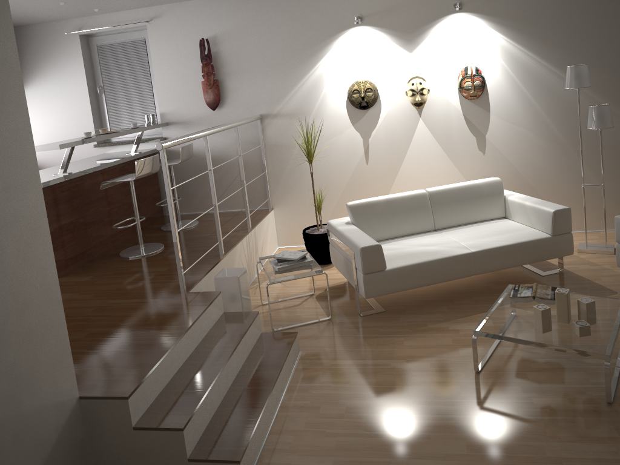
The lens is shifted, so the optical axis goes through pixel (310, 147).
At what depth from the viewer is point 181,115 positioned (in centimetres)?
593

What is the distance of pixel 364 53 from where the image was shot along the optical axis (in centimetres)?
545

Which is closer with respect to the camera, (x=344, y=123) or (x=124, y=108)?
(x=344, y=123)

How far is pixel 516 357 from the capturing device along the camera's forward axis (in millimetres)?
3195

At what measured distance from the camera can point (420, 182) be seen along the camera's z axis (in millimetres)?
5522

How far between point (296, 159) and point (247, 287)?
2.07 meters

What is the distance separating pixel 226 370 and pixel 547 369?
1.83 metres

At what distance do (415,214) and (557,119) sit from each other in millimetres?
1851

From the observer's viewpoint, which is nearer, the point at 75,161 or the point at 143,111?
the point at 75,161

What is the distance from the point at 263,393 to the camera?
112 inches

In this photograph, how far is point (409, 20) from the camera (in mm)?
5317

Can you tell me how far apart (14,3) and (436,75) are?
4.07 m

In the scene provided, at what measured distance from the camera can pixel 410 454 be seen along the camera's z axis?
2.49 m

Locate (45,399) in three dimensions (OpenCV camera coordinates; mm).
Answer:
(-1130, 1076, 2262)

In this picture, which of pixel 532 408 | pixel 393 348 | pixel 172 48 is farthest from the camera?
pixel 172 48

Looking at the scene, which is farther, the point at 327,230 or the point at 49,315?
the point at 327,230

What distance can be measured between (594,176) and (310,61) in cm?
304

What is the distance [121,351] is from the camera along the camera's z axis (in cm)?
288

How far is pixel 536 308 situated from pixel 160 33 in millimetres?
4634

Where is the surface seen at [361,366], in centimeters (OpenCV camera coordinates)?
(32, 136, 330)

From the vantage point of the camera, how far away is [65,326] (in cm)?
242

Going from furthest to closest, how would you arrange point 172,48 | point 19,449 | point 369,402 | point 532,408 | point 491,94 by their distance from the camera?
point 172,48
point 491,94
point 369,402
point 532,408
point 19,449

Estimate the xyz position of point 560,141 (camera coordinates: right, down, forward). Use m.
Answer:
(2.46, -0.06, 5.20)
